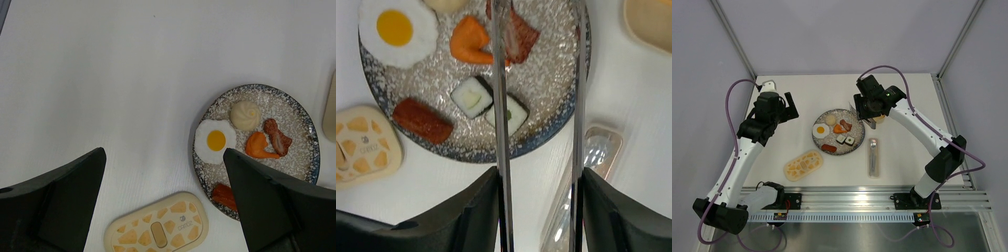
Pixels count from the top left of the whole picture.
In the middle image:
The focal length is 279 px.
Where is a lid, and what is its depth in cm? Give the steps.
Location: (352, 147)
Edge pixels: (341, 110), (361, 182)
Apparent size = sqrt((361 - 341)^2 + (182 - 110)^2) = 75 px
Actual size: about 10.4 cm
Distance = focal length * actual size / apparent size = 279 * 10.4 / 75 = 38.7 cm
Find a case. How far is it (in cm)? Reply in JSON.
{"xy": [597, 150], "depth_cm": 33.4}
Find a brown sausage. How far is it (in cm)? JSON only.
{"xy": [423, 121], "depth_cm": 34.0}
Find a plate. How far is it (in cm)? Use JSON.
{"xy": [420, 77], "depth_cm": 34.5}
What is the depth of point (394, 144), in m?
0.373
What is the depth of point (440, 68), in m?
0.340
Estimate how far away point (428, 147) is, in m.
0.357
